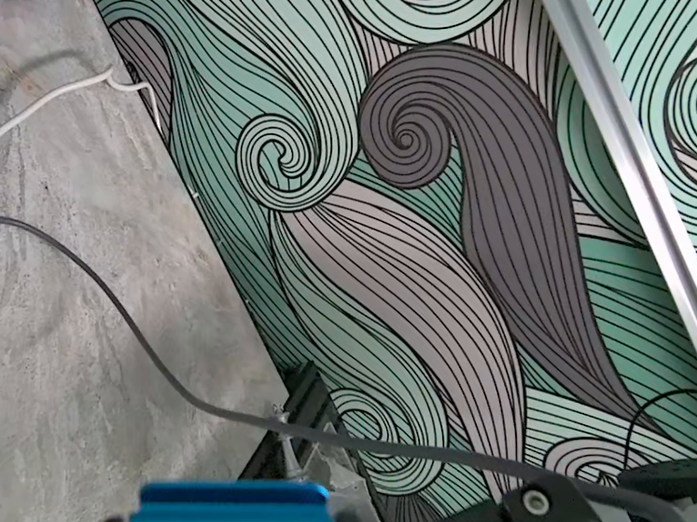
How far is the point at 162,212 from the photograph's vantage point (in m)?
0.625

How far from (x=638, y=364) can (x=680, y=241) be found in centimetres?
13.5

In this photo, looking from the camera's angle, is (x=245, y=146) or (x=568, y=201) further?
(x=245, y=146)

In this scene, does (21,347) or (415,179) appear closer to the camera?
(21,347)

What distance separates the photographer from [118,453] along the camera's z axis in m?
0.497

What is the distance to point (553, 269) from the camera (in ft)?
2.232

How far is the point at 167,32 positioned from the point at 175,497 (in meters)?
0.683

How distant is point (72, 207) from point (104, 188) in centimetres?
4.7

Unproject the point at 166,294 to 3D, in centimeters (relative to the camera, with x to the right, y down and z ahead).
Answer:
(-17.9, 3.0, 59.6)

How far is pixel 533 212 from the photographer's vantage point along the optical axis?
66.3cm

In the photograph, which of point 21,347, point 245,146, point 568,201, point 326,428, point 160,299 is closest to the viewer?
point 21,347

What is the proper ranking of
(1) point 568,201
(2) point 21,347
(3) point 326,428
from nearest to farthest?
(2) point 21,347 → (1) point 568,201 → (3) point 326,428

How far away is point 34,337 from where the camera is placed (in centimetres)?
45.3

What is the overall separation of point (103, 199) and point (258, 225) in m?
0.226

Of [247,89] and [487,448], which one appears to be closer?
[247,89]

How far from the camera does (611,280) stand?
0.668 metres

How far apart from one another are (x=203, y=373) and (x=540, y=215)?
0.360 metres

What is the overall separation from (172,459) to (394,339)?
302mm

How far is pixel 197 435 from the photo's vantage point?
0.581 metres

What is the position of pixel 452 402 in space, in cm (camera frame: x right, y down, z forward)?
(10.8, 14.5, 76.7)

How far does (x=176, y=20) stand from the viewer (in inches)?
26.75

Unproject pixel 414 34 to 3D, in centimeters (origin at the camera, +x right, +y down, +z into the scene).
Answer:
(6.2, -21.2, 62.6)

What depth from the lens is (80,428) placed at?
0.470m
